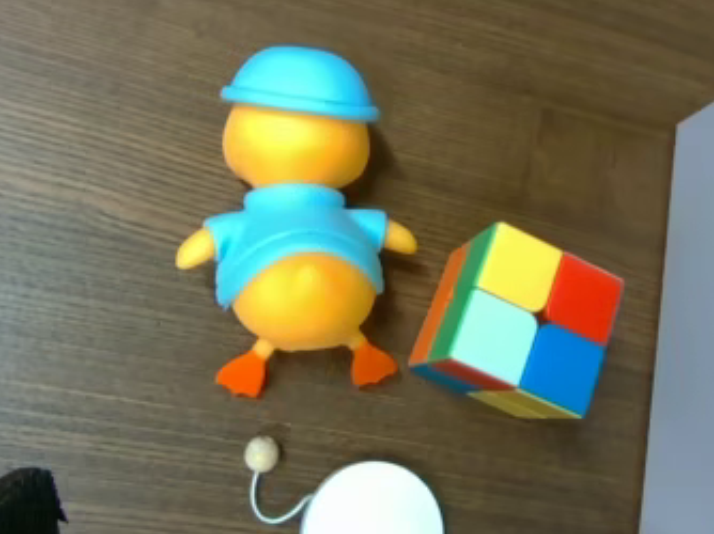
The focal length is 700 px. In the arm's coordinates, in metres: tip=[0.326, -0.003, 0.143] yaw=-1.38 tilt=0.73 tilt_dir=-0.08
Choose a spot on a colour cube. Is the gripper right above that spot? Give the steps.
Colour cube: pixel (514, 334)
Where the gripper would land: (286, 455)
Gap right in the image ≈ 0.066 m
Gap up in the image ≈ 0.039 m
Image right, in the arm's axes = (cos(yaw), sin(yaw)) = (cos(-1.38), sin(-1.38)) = (0.190, -0.982)
Image up, in the arm's axes = (-sin(yaw), cos(yaw)) = (0.982, 0.190)
Move = gap right × image right + gap up × image up = 0.066 × (0.190, -0.982) + 0.039 × (0.982, 0.190) = (0.051, -0.057) m
New position = tip + move = (0.326, -0.003) + (0.051, -0.057) = (0.377, -0.060) m
Length of the move = √(0.051² + (-0.057)²) = 0.076 m
Lined up (within 0.02 m)? 0.076 ≥ 0.02, so no
